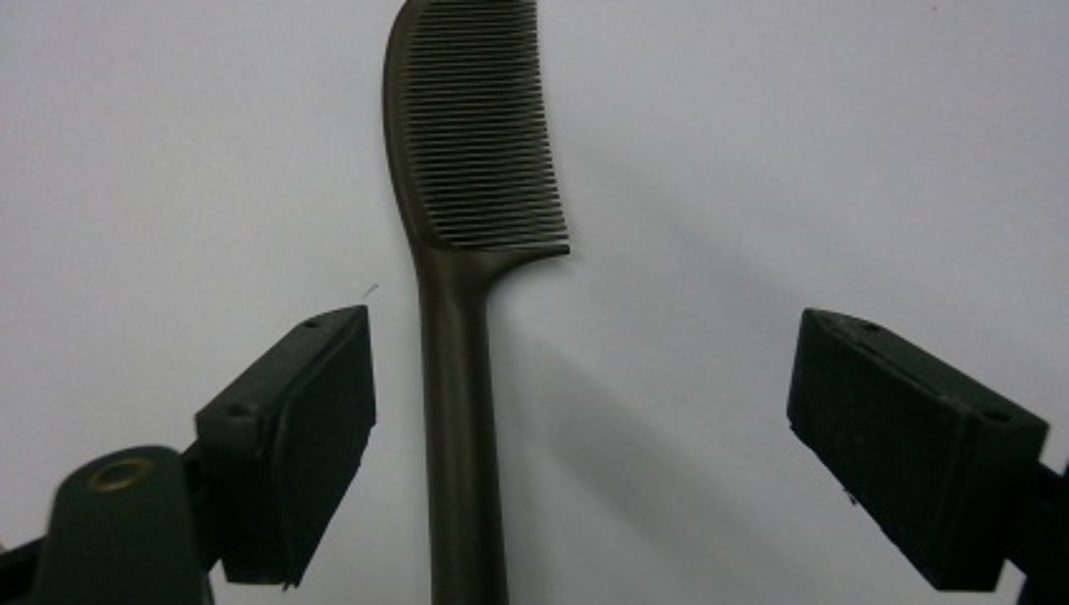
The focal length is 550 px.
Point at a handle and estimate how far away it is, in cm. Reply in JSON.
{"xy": [465, 507], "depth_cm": 14.5}
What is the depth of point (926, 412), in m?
0.066
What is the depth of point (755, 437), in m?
0.155
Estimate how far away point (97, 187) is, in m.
0.176
